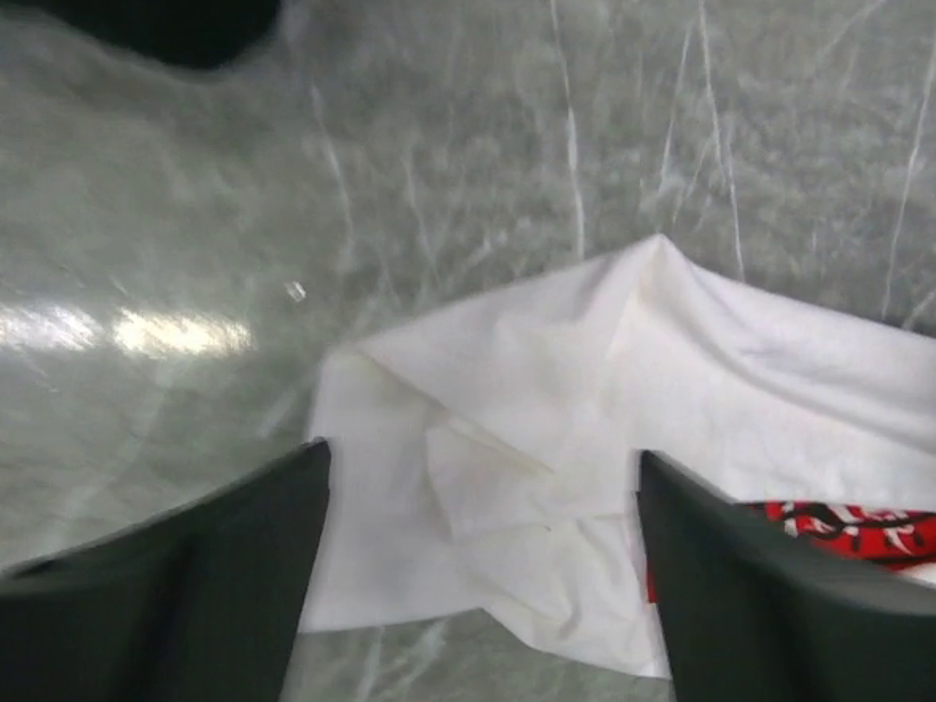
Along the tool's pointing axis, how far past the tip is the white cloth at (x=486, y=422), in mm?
105 mm.
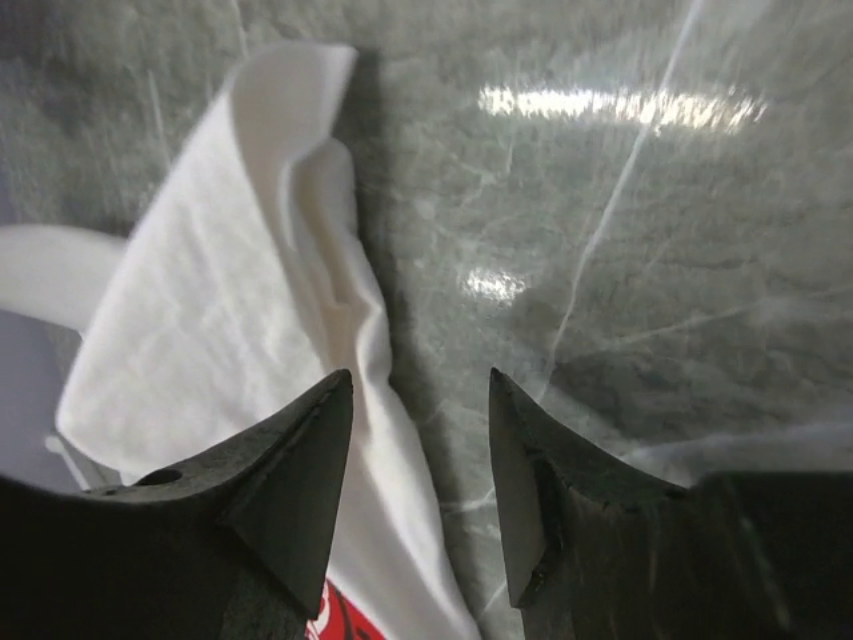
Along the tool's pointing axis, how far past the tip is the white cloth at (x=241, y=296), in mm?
39 mm.
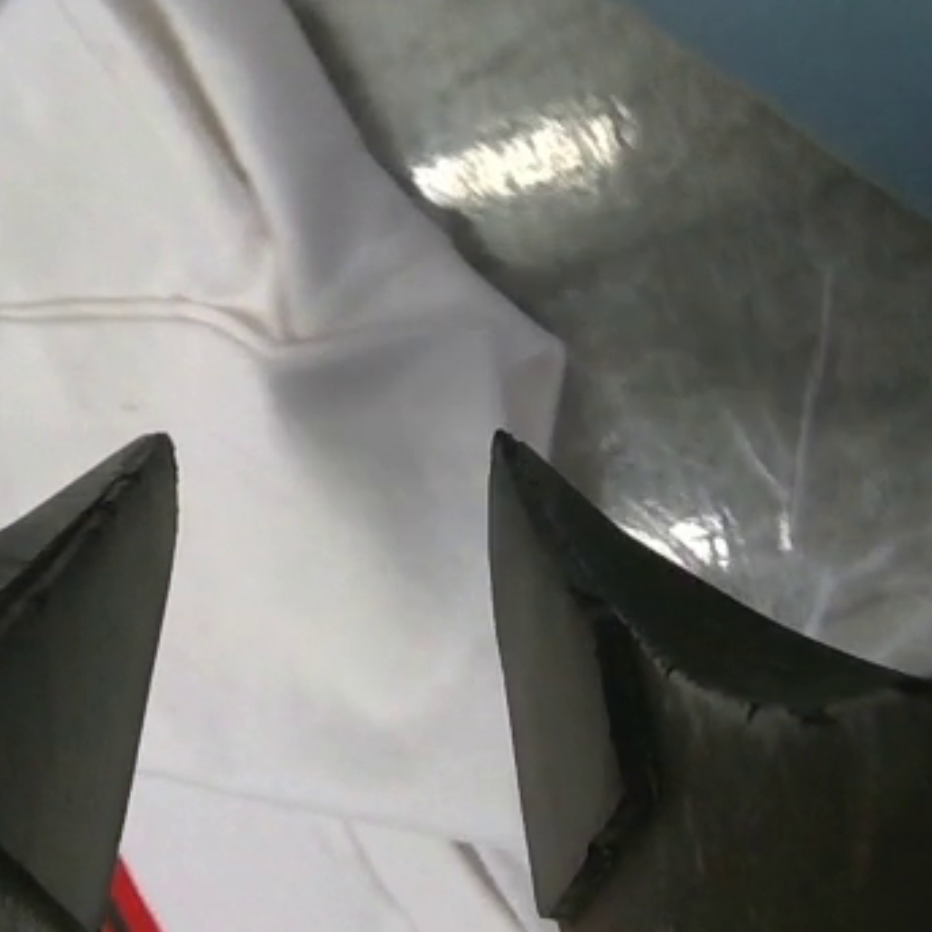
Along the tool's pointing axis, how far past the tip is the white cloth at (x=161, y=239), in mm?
46 mm.
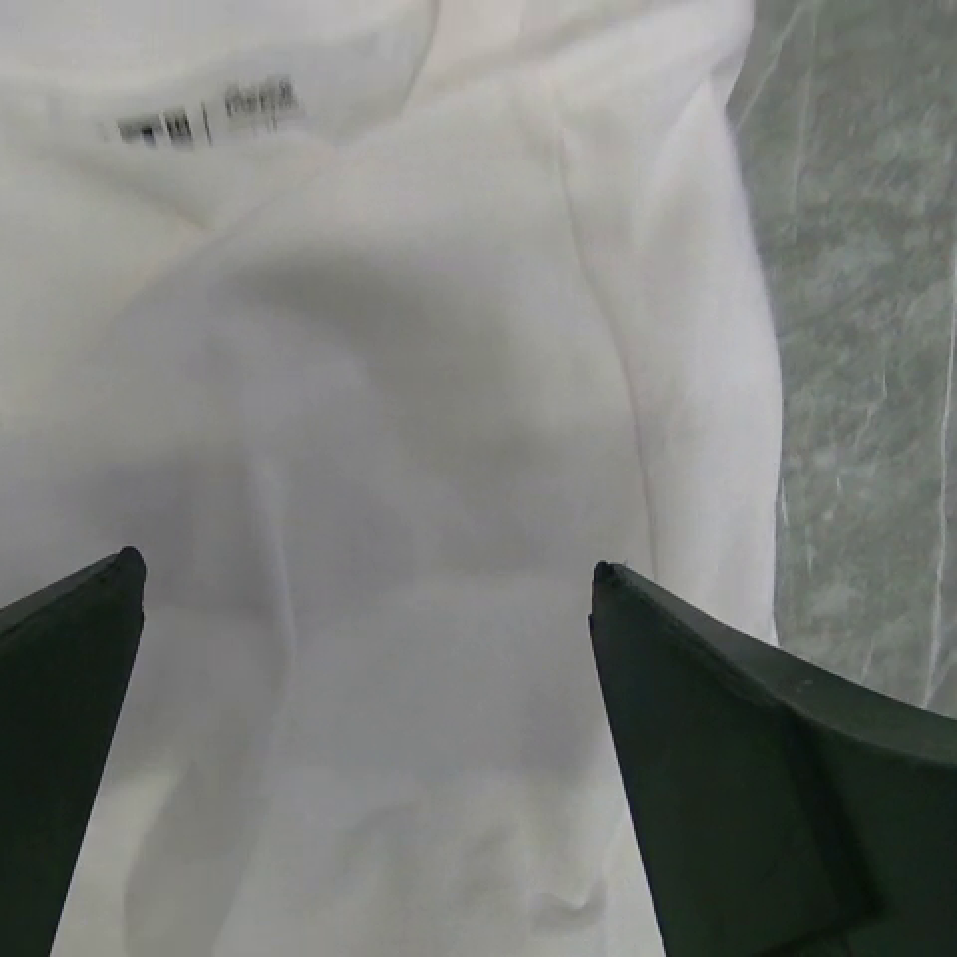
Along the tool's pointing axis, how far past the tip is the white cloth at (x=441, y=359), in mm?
78 mm.
